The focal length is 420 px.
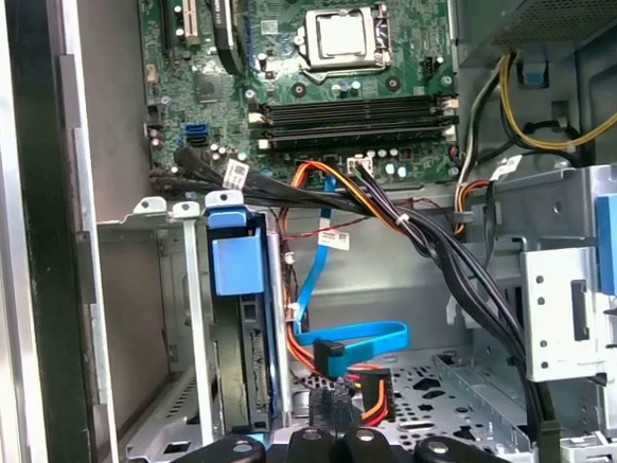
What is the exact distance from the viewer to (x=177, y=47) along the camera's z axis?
1.082 ft

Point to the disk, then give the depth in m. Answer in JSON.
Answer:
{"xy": [244, 370], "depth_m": 0.200}

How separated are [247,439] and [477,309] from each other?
6.37 inches

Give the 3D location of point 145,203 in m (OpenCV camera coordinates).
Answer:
(-0.075, -0.013, 0.193)

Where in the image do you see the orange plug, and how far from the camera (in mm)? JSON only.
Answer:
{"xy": [374, 397], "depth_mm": 200}

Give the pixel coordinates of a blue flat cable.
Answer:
(388, 340)

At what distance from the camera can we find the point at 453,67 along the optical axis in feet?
1.138

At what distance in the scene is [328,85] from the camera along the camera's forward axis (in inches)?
13.16

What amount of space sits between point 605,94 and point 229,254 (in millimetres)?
316

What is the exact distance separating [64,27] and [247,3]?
18.7 cm

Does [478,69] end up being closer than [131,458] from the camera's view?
No

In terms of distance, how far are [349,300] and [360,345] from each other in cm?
18.3

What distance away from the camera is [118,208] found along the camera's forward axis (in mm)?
261

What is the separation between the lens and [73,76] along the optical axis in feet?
0.588

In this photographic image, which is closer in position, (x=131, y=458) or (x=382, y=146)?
(x=131, y=458)

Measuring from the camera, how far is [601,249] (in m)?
0.191

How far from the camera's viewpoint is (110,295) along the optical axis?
24.4 cm

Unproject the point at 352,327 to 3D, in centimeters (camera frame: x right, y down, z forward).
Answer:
(2.5, 5.6, 24.2)

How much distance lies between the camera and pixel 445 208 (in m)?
0.344

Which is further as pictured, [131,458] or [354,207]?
[354,207]
